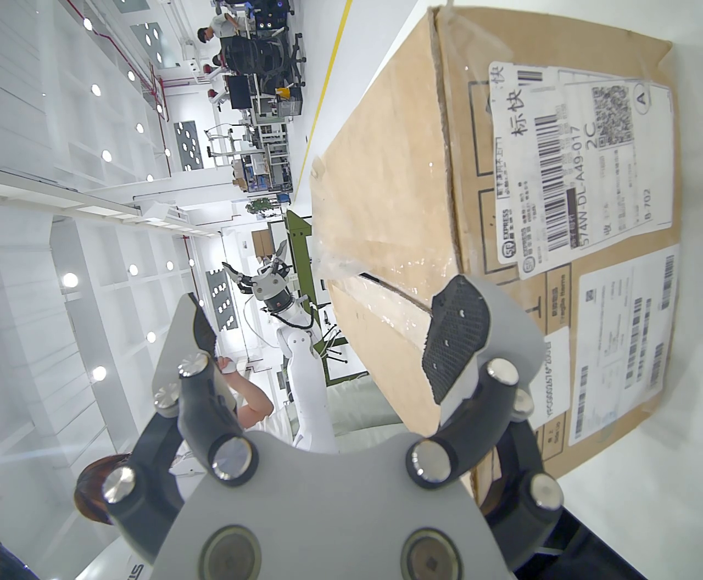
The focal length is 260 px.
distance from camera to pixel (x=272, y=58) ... 140.3 inches
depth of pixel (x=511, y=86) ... 3.6 inches
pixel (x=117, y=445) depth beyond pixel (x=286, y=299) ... 145.3 inches
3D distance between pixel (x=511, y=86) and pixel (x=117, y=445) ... 254.6 inches
